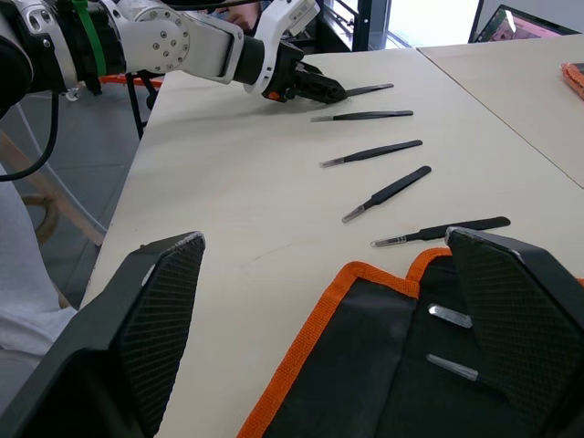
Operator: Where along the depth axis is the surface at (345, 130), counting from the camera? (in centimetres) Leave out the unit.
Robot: 38.8
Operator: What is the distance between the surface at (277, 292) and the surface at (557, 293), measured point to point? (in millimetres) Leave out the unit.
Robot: 179
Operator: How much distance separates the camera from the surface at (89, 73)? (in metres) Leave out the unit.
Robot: 0.292
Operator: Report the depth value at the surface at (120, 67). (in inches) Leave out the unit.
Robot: 12.0
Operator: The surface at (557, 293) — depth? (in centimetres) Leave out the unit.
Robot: 6.4
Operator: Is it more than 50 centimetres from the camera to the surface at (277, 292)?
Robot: no
